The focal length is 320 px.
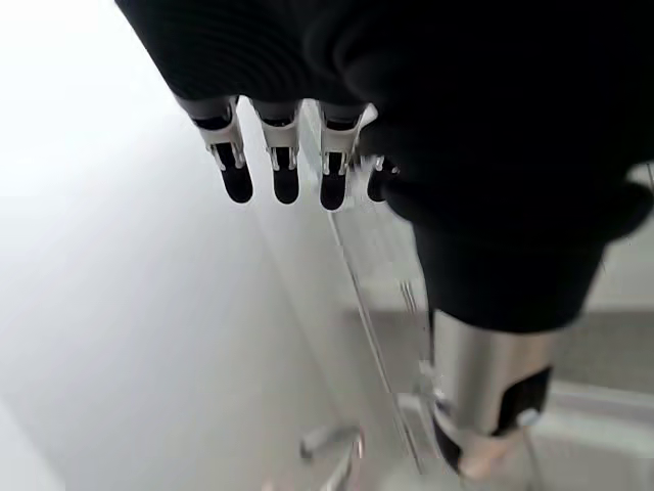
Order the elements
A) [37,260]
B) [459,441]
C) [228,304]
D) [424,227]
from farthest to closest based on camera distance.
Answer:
[228,304]
[37,260]
[459,441]
[424,227]

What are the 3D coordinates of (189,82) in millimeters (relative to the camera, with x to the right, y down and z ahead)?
(-43, -56, 99)

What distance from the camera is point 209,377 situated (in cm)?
97.9

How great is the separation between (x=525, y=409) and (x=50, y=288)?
1.013 metres

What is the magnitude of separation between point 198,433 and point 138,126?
0.893 meters

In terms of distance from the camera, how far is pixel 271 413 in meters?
1.081

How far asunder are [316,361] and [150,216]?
0.717 meters

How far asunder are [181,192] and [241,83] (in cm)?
95.4

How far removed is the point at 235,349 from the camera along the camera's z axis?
1022mm

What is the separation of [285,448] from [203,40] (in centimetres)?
123.8

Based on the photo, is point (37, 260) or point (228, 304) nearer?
point (37, 260)

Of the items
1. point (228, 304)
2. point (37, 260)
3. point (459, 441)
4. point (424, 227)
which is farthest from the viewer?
point (228, 304)

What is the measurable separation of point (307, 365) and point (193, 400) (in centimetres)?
37.8

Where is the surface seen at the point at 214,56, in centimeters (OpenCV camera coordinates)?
(-3.2, -5.8, 8.9)

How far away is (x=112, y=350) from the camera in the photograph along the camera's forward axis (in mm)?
848

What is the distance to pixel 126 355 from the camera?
863 millimetres

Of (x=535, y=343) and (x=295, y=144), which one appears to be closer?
(x=535, y=343)

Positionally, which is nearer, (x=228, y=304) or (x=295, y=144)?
(x=295, y=144)

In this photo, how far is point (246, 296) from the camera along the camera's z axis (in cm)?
104.2

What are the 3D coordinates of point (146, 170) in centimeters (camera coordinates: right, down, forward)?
(-51.4, -26.4, 89.8)

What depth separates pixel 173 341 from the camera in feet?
3.042

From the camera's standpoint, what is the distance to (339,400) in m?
1.221

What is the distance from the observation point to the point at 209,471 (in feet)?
3.167
